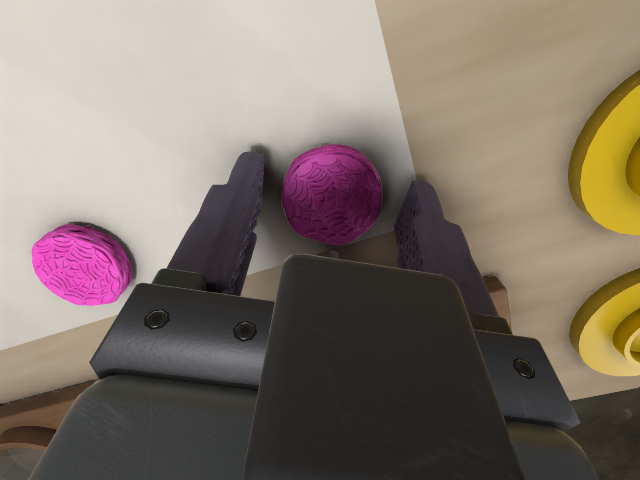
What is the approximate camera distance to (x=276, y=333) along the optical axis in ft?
0.148

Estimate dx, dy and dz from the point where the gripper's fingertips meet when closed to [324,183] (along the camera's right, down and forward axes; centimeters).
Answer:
(-0.4, -0.3, -0.7)

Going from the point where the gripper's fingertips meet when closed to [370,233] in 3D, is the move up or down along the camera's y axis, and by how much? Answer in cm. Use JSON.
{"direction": "down", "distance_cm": 1.9}

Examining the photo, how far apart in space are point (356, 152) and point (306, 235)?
46mm

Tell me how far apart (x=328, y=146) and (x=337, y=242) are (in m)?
0.046

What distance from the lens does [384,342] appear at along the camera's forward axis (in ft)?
0.151

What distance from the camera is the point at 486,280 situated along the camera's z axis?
184 mm

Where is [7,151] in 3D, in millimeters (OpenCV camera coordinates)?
(-150, -42, 159)

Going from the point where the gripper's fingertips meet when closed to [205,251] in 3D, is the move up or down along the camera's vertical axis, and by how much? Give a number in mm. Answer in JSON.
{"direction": "down", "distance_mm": 26}

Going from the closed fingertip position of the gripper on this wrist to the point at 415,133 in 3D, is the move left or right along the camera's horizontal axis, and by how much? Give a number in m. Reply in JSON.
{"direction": "right", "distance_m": 0.037}

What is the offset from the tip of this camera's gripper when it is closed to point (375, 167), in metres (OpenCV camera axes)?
(0.020, -0.012, 0.003)

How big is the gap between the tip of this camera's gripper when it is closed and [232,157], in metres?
0.051

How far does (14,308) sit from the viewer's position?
206 millimetres

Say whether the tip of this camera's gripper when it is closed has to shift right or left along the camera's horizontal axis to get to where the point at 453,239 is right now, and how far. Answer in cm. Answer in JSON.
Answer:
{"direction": "right", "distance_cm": 4.2}

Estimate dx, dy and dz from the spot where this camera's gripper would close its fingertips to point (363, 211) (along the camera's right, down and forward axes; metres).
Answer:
(0.014, 0.009, -0.002)

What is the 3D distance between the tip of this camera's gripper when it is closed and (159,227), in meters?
0.096

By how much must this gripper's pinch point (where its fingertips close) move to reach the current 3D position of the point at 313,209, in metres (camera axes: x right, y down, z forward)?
(-0.010, 0.008, -0.001)

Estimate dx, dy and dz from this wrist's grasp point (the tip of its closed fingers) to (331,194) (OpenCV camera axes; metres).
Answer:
(-0.001, 0.002, -0.005)

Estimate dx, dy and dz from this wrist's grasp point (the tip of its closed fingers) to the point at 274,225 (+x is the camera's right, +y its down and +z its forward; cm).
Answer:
(-3.1, 1.5, 1.9)

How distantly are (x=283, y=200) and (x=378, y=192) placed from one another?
0.144 feet
